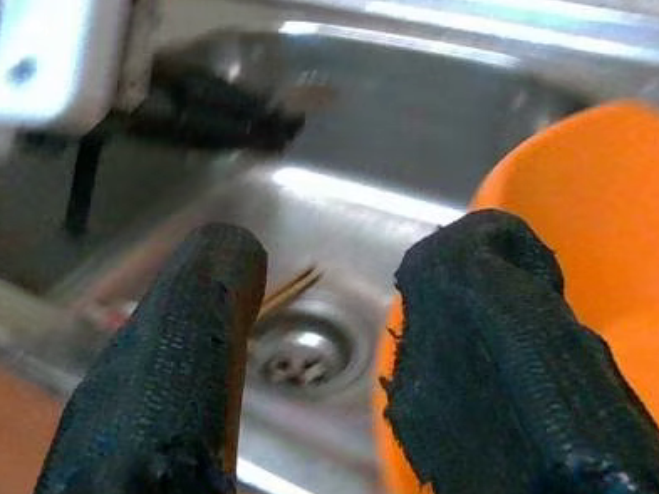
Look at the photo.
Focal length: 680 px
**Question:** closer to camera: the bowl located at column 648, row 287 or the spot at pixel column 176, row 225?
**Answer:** That's the bowl located at column 648, row 287.

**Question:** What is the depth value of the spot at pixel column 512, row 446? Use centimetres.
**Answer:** Approximately 6.8 cm.

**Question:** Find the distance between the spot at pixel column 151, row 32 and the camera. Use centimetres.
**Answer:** 19.8 cm, roughly.

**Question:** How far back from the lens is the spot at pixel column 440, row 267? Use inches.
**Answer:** Estimated at 3.5 in.

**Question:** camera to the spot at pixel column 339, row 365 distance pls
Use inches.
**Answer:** Approximately 19.5 in.

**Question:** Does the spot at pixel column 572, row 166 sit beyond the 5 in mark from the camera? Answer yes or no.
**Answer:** yes

